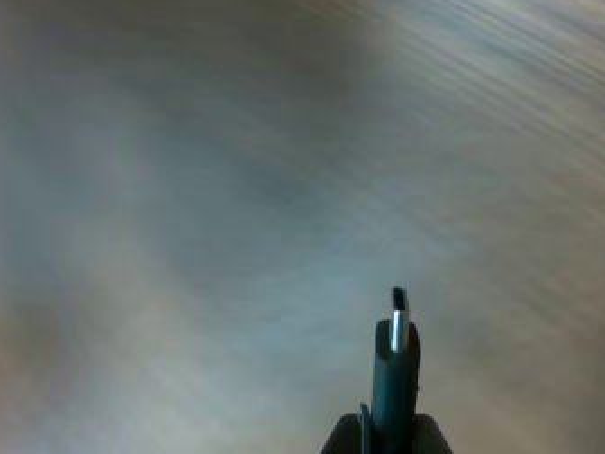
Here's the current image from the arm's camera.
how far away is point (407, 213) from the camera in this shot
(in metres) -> It's roughly 0.144 metres from the lens.
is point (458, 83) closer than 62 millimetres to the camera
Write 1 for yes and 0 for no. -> 0
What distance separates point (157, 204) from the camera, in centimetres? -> It's 20.9 centimetres away.
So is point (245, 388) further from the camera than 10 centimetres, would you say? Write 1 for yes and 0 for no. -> 1
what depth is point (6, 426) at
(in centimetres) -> 33.1 centimetres, roughly.
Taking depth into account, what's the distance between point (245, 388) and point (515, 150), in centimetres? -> That's roughly 12.1 centimetres.
